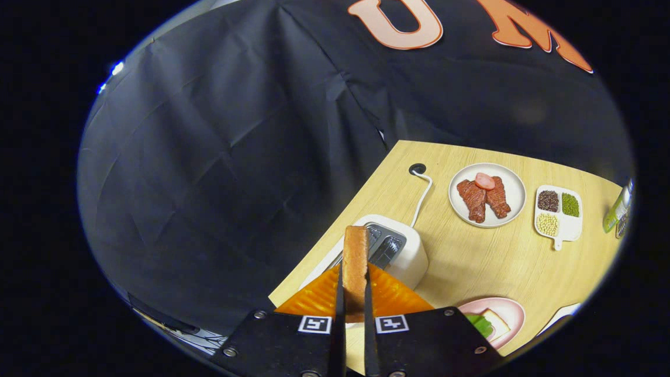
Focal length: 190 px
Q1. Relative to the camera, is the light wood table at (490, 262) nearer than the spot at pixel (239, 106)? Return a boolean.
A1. True

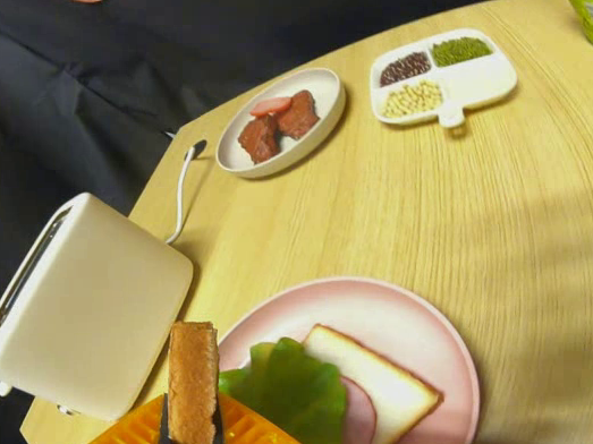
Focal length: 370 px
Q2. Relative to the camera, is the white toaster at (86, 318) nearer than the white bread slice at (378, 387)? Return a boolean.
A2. False

